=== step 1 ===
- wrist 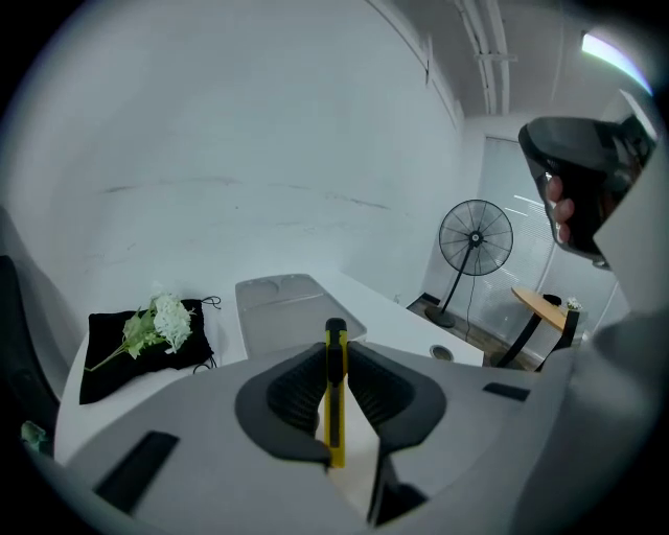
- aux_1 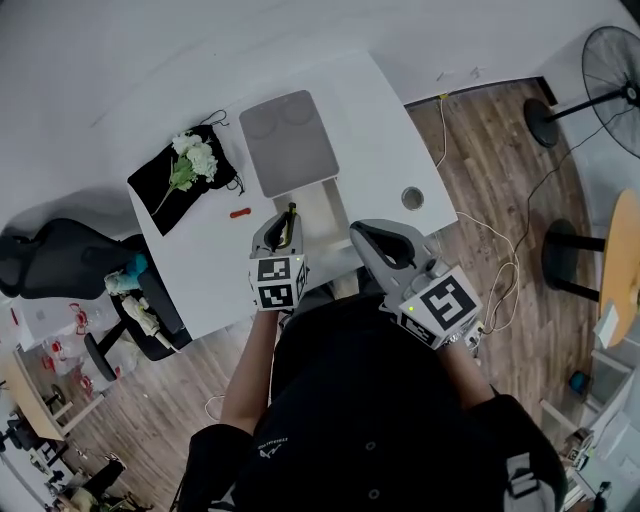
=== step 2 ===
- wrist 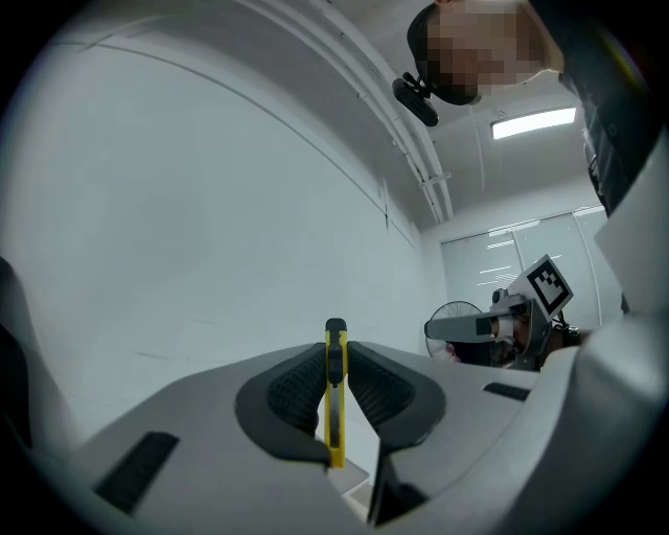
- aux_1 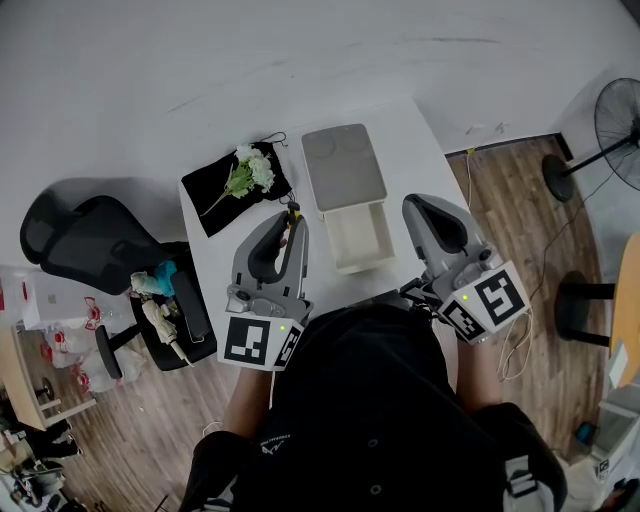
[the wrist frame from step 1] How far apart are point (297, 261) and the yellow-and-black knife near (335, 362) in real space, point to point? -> They're about 18.1 in apart.
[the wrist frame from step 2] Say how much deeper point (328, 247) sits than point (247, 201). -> Approximately 10.4 in.
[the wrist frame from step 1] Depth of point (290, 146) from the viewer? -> Maybe 14.3 in.
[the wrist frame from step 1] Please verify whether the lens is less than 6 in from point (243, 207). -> No
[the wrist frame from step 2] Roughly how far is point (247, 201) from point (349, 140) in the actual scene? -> I get 49.4 in.
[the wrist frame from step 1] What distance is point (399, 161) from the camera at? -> 27.2 in.
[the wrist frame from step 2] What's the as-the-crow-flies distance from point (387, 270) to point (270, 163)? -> I'd say 39.6 in.
